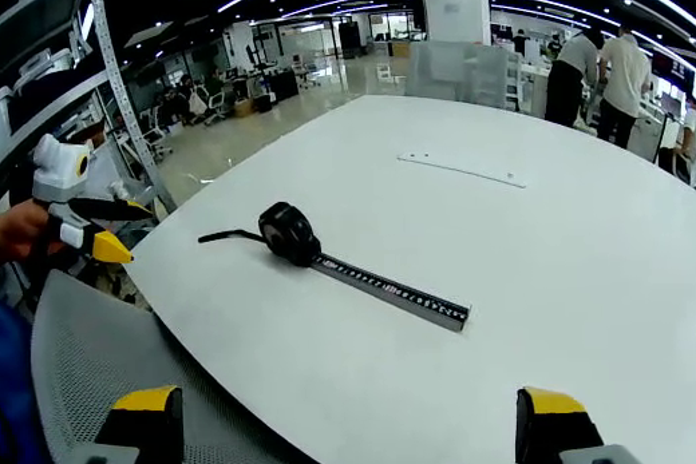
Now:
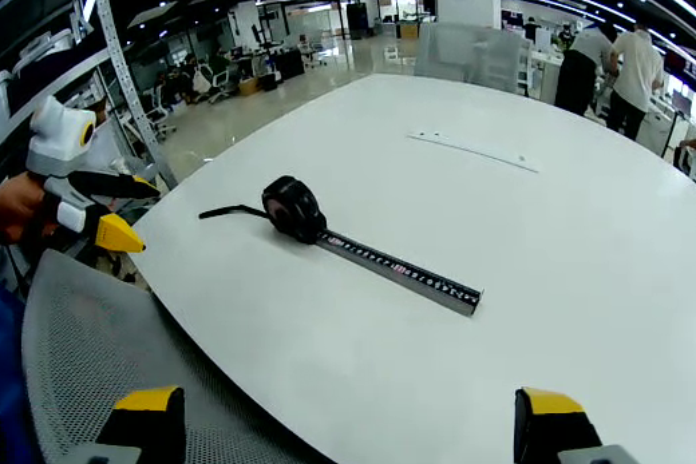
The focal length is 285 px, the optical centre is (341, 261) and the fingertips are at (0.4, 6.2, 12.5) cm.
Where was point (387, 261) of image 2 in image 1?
[379, 282]
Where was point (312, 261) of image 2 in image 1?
[307, 283]
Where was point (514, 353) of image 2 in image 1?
[505, 364]
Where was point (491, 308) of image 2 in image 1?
[480, 325]
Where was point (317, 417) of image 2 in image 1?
[314, 429]
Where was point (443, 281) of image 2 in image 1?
[432, 299]
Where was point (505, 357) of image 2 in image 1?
[496, 369]
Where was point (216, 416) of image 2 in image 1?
[215, 428]
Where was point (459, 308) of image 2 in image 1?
[449, 324]
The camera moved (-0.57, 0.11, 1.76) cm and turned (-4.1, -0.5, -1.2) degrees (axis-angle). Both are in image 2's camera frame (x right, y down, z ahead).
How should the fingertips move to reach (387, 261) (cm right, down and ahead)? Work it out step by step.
Match in image 1: (379, 282)
Lens distortion: small
Without the rotation = (379, 282) rotated by (4.1, 0.5, 1.2) degrees = (381, 262)
Parallax in x = 381 - 387 = -6 px, too small to triangulate
Depth ~ 34.5 cm
Right of the camera = (x - centre x) * depth / focal length = (387 - 341) * 34.5 / 285 = 5.6 cm
Down from the camera = (y - centre y) * depth / focal length = (261 - 261) * 34.5 / 285 = 0.0 cm
From the fingertips = (right, down, depth) - fingertips = (5.6, 0.0, 34.5) - (0.4, 6.2, 12.5) = (5.2, -6.2, 22.0) cm
Between the fingers? no
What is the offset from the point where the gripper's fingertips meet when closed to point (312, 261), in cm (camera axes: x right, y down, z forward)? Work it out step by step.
Match in image 1: (307, 283)
Lens distortion: small
Without the rotation = (307, 283) rotated by (4.1, 0.5, 1.2) degrees = (309, 262)
Parallax in x = 309 - 312 = -3 px, too small to triangulate
Depth ~ 37.7 cm
Right of the camera = (x - centre x) * depth / focal length = (312 - 341) * 37.7 / 285 = -3.8 cm
Down from the camera = (y - centre y) * depth / focal length = (261 - 261) * 37.7 / 285 = 0.0 cm
From the fingertips = (right, down, depth) - fingertips = (-3.8, 0.0, 37.7) - (0.4, 6.2, 12.5) = (-4.2, -6.2, 25.2) cm
Between the fingers? no
